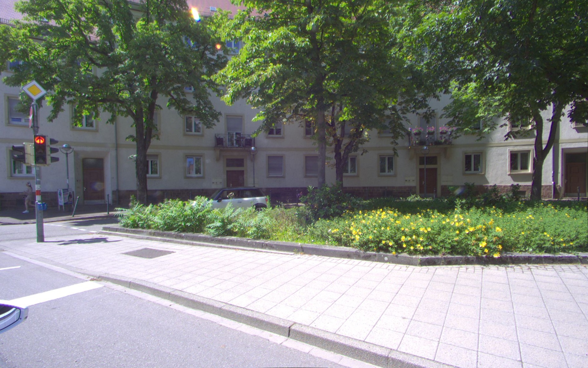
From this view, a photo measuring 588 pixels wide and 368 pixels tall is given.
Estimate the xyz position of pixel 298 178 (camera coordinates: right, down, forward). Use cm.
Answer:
(32, -91, 2422)

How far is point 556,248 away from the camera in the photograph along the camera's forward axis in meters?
4.75

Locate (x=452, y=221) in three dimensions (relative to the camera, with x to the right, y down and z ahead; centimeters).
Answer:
(305, 60, 580)

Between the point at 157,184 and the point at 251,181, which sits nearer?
the point at 157,184

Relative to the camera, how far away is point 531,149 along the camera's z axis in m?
21.6

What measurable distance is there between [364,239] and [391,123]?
15996 mm

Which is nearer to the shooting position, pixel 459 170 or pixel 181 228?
pixel 181 228

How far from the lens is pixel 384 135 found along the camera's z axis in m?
24.3

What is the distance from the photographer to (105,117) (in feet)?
66.2

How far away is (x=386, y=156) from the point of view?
24.3m

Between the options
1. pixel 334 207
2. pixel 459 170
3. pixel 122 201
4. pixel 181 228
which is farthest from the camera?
pixel 459 170

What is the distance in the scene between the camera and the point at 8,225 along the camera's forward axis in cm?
1260

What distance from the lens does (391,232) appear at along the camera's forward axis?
5275 mm

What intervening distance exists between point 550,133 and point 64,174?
108 ft

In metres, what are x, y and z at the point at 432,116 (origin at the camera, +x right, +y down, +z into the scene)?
(4.24, -2.15, 9.20)

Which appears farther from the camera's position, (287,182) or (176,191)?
(287,182)

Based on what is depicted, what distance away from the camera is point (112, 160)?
2042 centimetres

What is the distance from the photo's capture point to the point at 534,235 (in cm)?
499

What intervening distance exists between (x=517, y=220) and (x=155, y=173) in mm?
21883

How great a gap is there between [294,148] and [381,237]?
1916cm

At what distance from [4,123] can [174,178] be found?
32.0 feet

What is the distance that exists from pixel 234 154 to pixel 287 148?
4150 mm

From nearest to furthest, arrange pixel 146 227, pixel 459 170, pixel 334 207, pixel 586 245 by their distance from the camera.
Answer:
1. pixel 586 245
2. pixel 334 207
3. pixel 146 227
4. pixel 459 170
